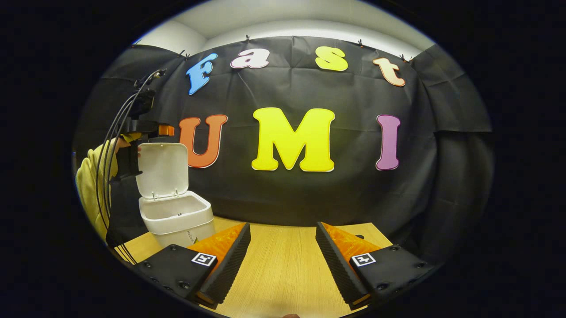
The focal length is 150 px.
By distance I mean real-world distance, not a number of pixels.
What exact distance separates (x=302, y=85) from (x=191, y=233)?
78.7 centimetres

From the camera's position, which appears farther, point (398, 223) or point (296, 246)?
point (398, 223)

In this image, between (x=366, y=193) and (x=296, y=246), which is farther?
(x=366, y=193)

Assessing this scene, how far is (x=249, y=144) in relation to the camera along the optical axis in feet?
2.08

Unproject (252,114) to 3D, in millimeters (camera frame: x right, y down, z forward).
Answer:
(-158, -261, 627)

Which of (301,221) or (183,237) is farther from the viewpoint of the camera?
(301,221)

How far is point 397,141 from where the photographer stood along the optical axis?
57.2cm

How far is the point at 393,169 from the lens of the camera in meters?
0.59

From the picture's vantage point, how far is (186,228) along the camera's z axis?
0.24 m

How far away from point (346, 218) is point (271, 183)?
0.46 meters

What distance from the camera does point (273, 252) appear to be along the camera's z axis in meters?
0.46

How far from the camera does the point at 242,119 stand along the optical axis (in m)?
0.63

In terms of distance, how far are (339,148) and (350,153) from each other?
0.06 metres

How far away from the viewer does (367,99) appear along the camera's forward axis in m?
0.58

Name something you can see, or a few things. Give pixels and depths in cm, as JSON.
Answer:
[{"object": "white bin", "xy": [177, 218], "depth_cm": 22.3}]

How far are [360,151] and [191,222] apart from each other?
70.2cm

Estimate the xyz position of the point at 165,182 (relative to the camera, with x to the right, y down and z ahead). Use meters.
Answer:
(-0.403, 0.074, 0.342)

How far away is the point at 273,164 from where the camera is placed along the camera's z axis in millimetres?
626
